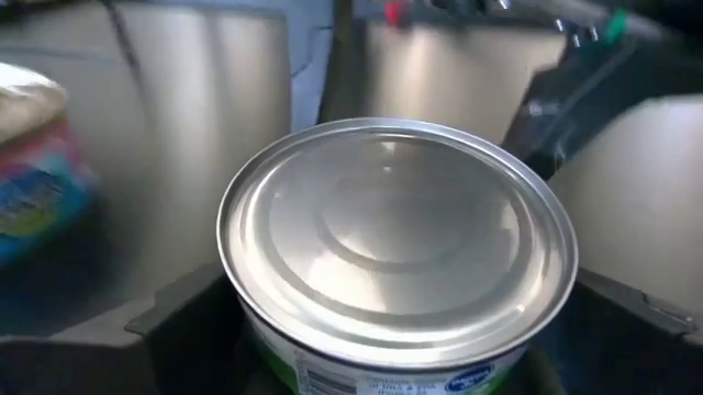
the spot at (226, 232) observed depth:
8.1 cm.
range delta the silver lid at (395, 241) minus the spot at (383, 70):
-24.0 cm.
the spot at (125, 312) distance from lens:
6.6 cm.
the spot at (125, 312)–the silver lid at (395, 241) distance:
5.5 cm.
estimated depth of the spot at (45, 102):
13.2 cm.
